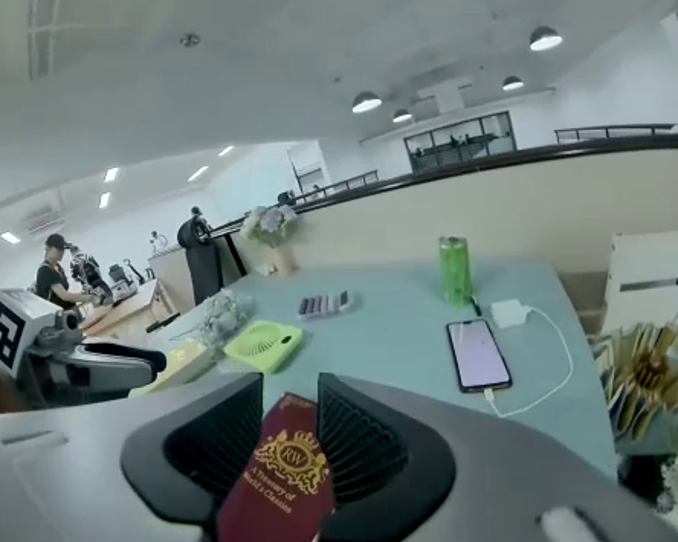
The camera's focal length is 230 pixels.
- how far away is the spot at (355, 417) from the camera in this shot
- About 80 mm from the camera.
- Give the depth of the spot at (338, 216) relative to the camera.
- That's 798 mm.
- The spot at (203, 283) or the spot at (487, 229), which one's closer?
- the spot at (487, 229)
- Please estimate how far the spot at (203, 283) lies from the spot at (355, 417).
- Straight line: 1316 mm.
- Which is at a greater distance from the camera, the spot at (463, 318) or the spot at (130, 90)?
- The spot at (130, 90) is farther.
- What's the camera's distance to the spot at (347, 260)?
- 862 mm, roughly.
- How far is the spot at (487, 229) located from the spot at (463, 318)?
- Roughly 311 mm.
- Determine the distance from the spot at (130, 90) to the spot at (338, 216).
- Looks like 2941 mm.
